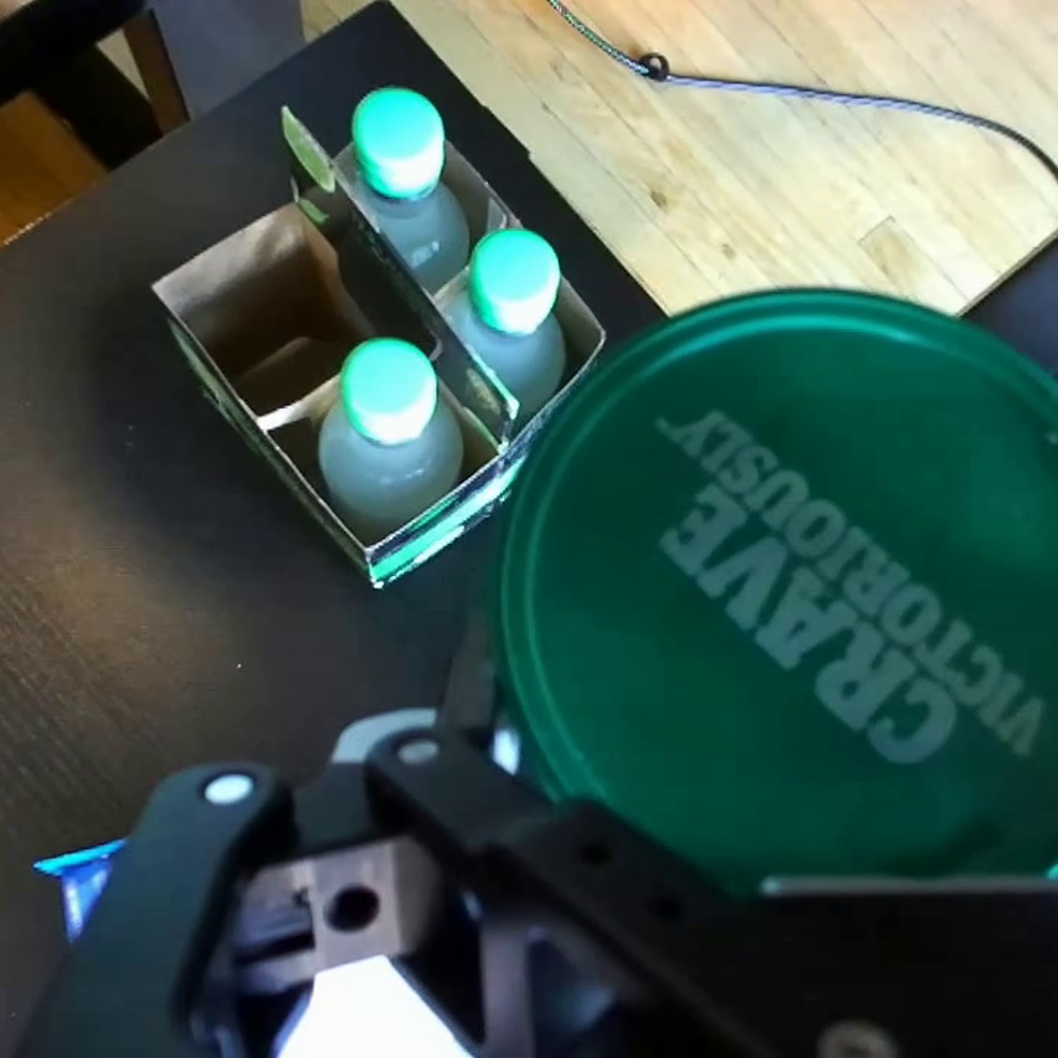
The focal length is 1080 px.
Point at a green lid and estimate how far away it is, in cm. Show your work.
Location: (512, 262)
Endpoints: (515, 229), (515, 332)
Apparent size = 332 - 229 = 103 px
True size ≈ 2.9 cm
Distance = focal length × true size / apparent size = 1080 × 2.9 / 103 = 30.4 cm
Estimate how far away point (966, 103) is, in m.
1.537
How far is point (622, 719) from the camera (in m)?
0.136
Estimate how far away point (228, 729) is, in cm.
42.7
